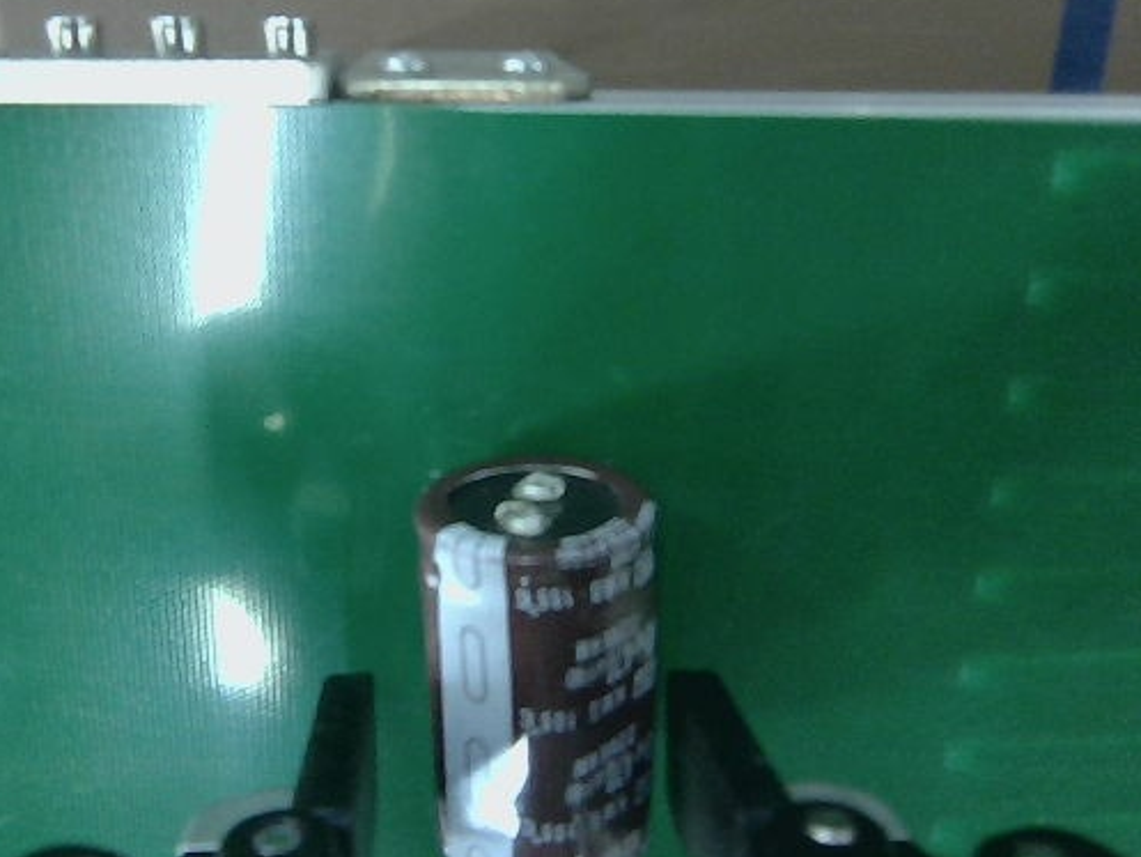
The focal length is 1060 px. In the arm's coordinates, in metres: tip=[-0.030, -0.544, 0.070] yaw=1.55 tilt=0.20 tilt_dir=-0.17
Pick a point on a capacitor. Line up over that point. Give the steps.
Capacitor: pixel (533, 545)
Where the gripper would land: (517, 736)
Offset right in the picture ~ 0.000 m
Offset up in the picture ~ 0.043 m
Picture right, in the arm's axes = (cos(yaw), sin(yaw)) = (cos(1.55), sin(1.55)) = (0.021, 1.000)
Picture up, in the arm's axes = (-sin(yaw), cos(yaw)) = (-1.000, 0.021)
Move = offset right * picture right + offset up * picture up = 0.000 * (0.021, 1.000) + 0.043 * (-1.000, 0.021) = (-0.043, 0.001) m
Goal = tip + move = (-0.030, -0.544) + (-0.043, 0.001) = (-0.073, -0.543) m
Distance to move = sqrt((-0.043)**2 + 0.001**2) = 0.043 m
Lined up before moving (within 0.02 m)? 0.043 >= 0.02, so no
